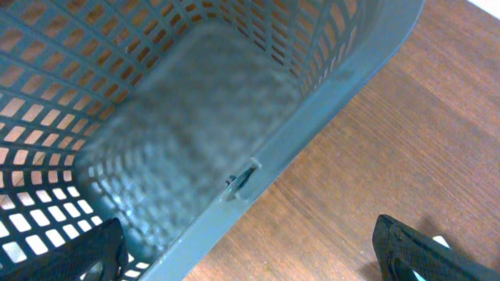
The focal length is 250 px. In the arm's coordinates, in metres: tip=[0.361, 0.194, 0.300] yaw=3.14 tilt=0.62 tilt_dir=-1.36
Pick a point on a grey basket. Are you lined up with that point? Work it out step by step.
Grey basket: at (188, 89)
Going straight down, the gripper lands at: (280, 192)
Error right in the image ≈ -0.144 m
Error up in the image ≈ 0.163 m
Image right, in the arm's axes = (cos(yaw), sin(yaw)) = (cos(3.14), sin(3.14)) = (-1.000, 0.002)
Image up, in the arm's axes = (-sin(yaw), cos(yaw)) = (-0.002, -1.000)
Move = error right × image right + error up × image up = -0.144 × (-1.000, 0.002) + 0.163 × (-0.002, -1.000) = (0.144, -0.163) m
Goal = tip + move = (0.361, 0.194) + (0.144, -0.163) = (0.505, 0.031) m
Distance to move = √(0.144² + (-0.163)²) = 0.217 m
Lined up (within 0.02 m)? 0.217 ≥ 0.02, so no
